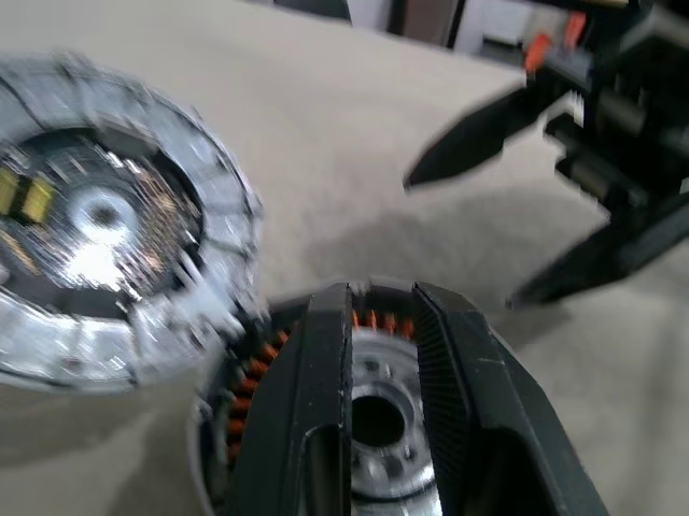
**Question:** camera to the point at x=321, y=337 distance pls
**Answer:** Roughly 0.072 metres.

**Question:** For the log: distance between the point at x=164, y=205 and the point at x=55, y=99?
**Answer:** Roughly 0.036 metres.

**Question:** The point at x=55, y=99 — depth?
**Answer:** Approximately 0.106 metres.

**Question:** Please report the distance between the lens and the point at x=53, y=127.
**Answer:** Depth: 0.106 metres.

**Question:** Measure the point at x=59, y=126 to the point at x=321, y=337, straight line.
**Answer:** Straight line: 0.090 metres.

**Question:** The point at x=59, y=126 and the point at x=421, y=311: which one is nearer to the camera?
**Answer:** The closer one is the point at x=421, y=311.

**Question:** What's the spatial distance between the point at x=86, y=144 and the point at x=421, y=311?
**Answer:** About 0.096 metres, straight-line.

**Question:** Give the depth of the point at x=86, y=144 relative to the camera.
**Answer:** Its depth is about 0.111 metres.

